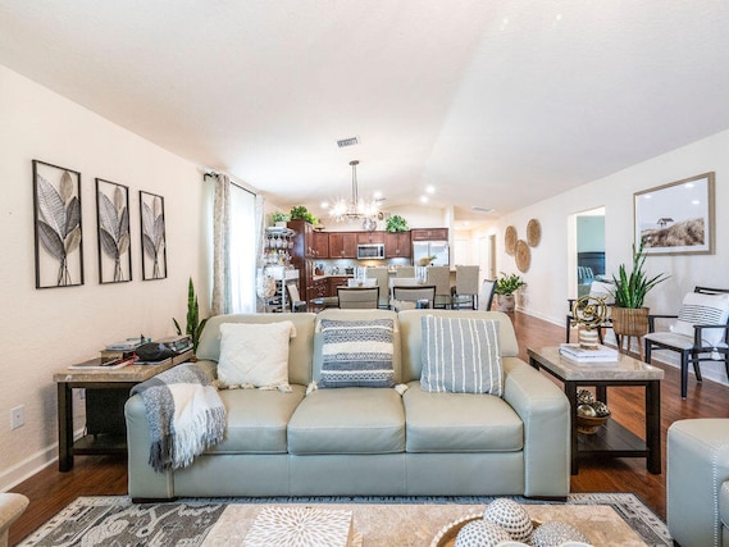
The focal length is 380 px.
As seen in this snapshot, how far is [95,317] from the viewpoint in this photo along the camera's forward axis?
277 centimetres

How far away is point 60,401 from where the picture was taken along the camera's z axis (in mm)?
2233

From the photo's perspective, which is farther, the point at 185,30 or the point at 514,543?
the point at 185,30

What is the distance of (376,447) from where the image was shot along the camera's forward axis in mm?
1876

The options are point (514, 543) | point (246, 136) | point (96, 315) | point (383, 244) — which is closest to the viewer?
point (514, 543)

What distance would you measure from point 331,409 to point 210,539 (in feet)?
2.99

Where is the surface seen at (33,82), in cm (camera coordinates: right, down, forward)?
(-201, -116, 228)

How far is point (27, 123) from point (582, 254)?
799 centimetres

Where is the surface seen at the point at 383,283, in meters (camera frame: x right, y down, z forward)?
(0.30, 0.16, 6.01)

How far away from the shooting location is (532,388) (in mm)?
1968

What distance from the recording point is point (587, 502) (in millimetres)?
1933

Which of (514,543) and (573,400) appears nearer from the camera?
(514,543)

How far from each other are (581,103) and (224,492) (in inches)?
160

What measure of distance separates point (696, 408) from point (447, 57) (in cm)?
339

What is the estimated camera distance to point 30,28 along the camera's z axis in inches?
72.6

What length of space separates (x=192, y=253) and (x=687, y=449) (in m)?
4.29

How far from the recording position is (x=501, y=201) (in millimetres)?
8337

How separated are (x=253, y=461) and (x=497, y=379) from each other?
1.39 metres

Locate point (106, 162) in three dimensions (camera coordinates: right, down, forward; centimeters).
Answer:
(-198, -85, 289)

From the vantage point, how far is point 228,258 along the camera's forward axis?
4.79 metres

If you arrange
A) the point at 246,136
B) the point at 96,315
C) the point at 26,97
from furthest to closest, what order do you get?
1. the point at 246,136
2. the point at 96,315
3. the point at 26,97

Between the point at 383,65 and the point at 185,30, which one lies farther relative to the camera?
the point at 383,65

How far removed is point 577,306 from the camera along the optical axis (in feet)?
7.96
